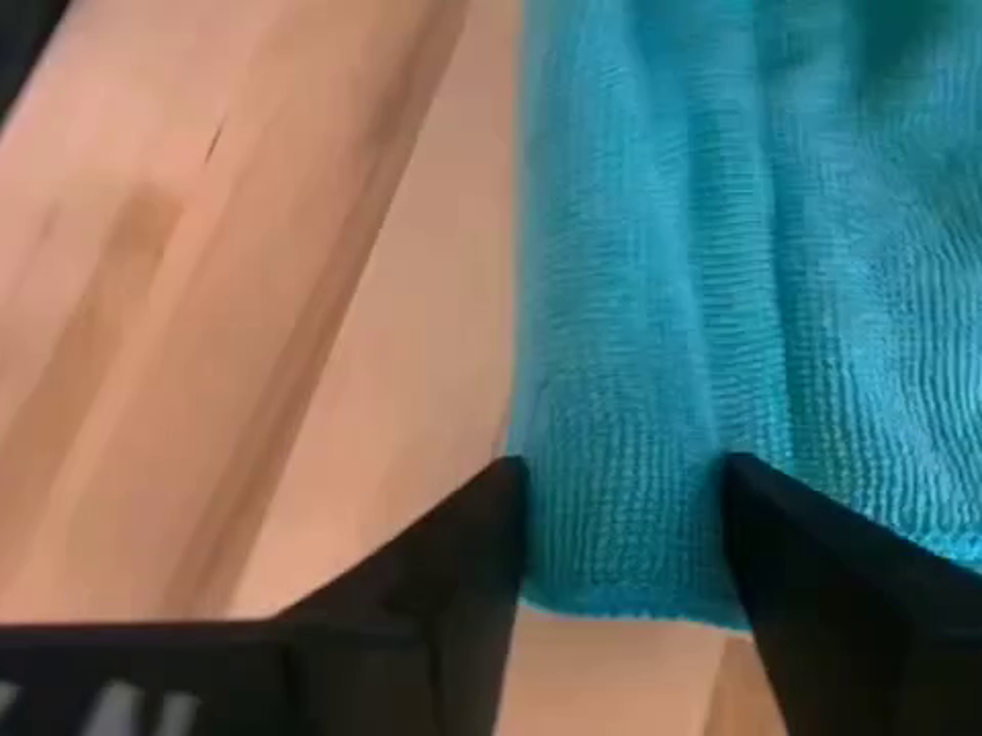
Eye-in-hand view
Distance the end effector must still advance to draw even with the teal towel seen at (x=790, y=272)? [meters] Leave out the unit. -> 0.019
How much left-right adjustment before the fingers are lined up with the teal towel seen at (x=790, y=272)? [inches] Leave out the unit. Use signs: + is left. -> -1.1
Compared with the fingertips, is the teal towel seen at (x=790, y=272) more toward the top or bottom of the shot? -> top
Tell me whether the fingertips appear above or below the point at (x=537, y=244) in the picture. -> below
